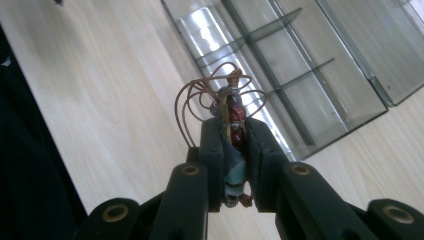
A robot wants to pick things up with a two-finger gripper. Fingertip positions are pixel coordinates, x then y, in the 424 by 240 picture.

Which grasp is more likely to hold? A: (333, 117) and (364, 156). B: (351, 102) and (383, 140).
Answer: B

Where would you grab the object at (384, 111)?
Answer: [[357, 110], [376, 132]]

